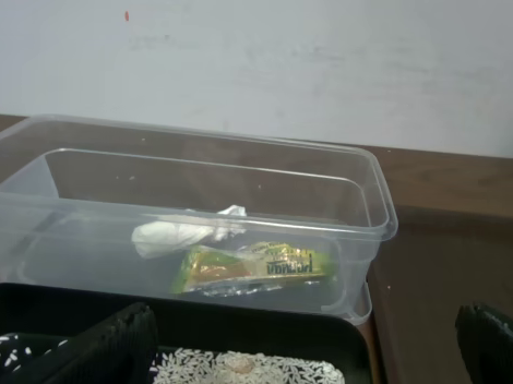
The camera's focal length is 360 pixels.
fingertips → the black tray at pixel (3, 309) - 254 mm
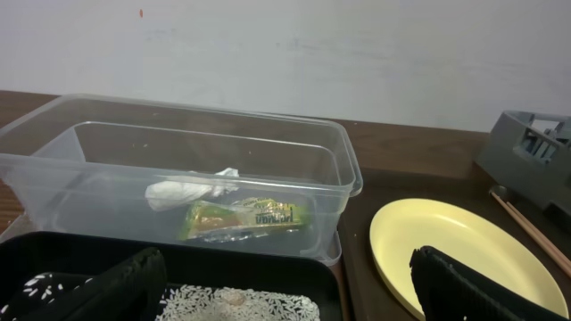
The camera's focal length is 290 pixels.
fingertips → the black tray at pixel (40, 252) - 254 mm
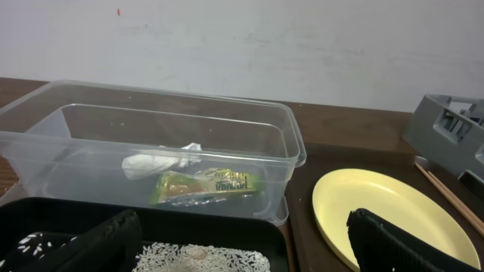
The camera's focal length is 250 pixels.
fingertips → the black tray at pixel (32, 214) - 254 mm
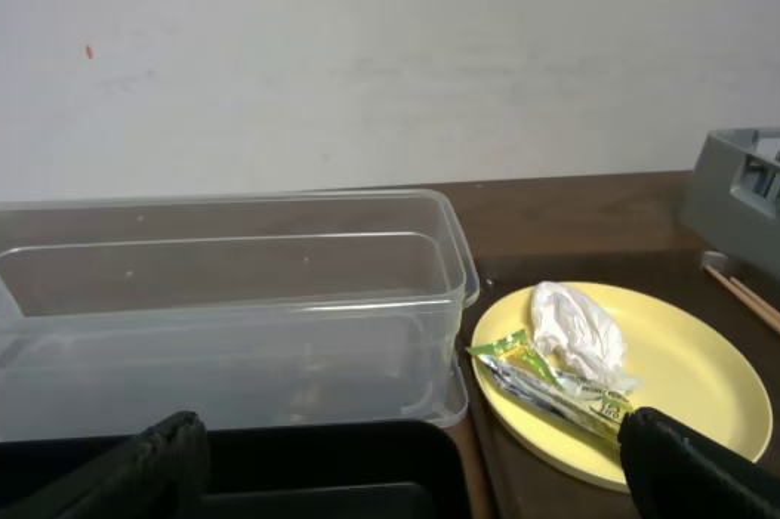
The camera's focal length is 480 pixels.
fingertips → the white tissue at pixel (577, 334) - 266 mm
